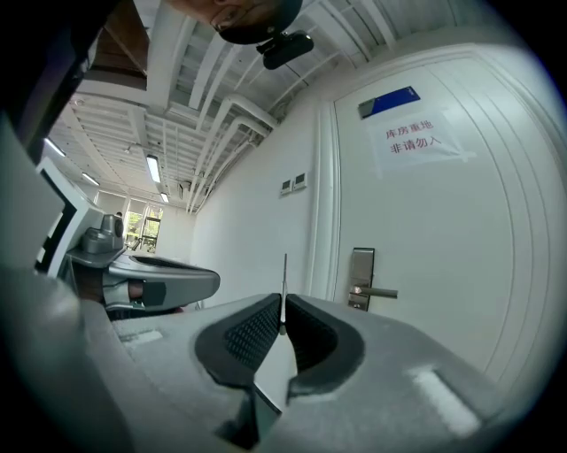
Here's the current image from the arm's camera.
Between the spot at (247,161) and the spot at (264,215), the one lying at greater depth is the spot at (247,161).
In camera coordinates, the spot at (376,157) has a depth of 40.3 centimetres.
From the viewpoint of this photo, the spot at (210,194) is 297.1 centimetres away.
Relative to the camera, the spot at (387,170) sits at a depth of 37.0 centimetres.
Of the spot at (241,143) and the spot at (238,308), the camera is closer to the spot at (238,308).
